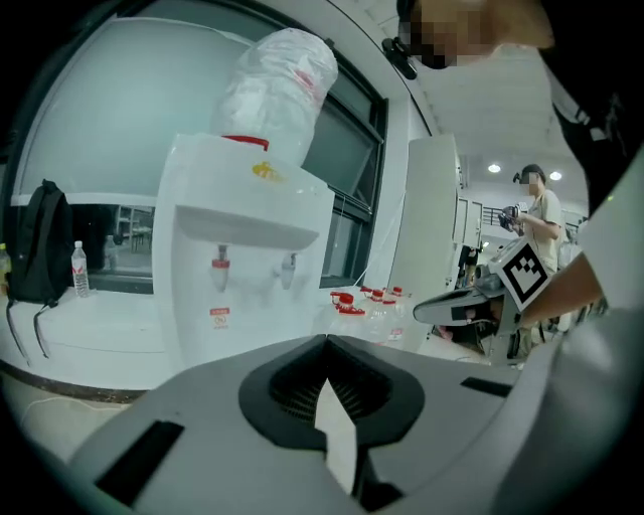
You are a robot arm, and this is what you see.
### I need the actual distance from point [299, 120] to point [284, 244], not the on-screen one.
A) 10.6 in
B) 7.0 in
A

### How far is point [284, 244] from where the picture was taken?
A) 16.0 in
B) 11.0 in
B

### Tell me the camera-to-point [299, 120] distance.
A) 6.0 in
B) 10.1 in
B

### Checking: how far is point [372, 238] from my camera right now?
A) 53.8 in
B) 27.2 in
A

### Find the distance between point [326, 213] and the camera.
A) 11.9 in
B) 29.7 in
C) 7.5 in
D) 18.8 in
A

